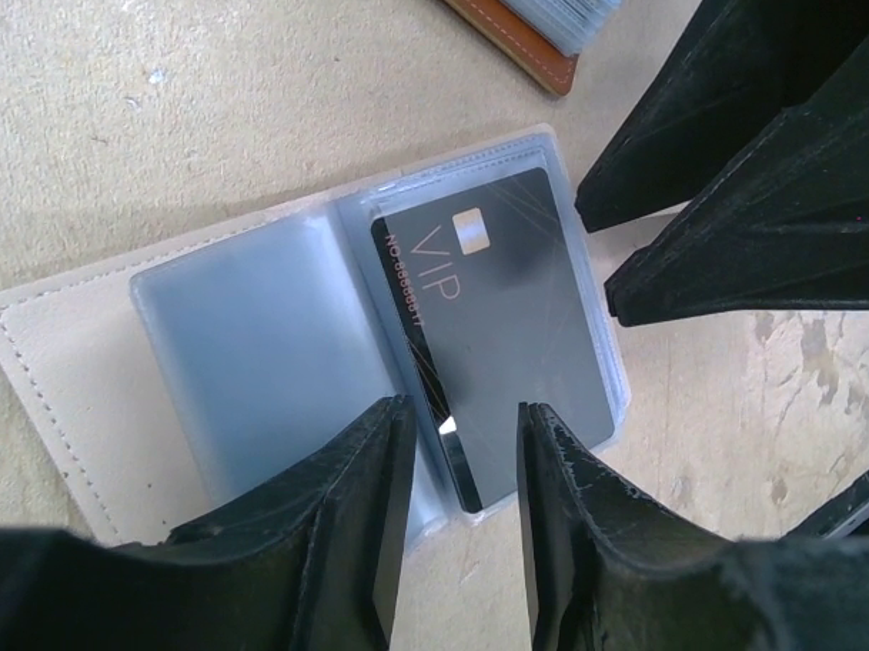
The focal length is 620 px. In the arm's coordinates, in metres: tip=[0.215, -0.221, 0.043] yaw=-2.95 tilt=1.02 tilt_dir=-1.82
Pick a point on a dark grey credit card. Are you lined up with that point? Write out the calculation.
Dark grey credit card: pixel (473, 250)
Spot straight below the gripper: (429, 405)
Offset right in the image ≈ 0.009 m
Offset up in the image ≈ 0.042 m
Image right, in the arm's axes = (cos(yaw), sin(yaw)) = (cos(-2.95), sin(-2.95)) = (-0.982, -0.190)
Image up, in the arm's axes = (-sin(yaw), cos(yaw)) = (0.190, -0.982)
Move = offset right * image right + offset up * image up = 0.009 * (-0.982, -0.190) + 0.042 * (0.190, -0.982) = (-0.001, -0.043) m
New position = tip + move = (0.215, -0.221) + (-0.001, -0.043) = (0.214, -0.264) m
Distance to move = sqrt((-0.001)^2 + (-0.043)^2) = 0.043 m
Lined up (within 0.02 m)? 0.043 >= 0.02, so no
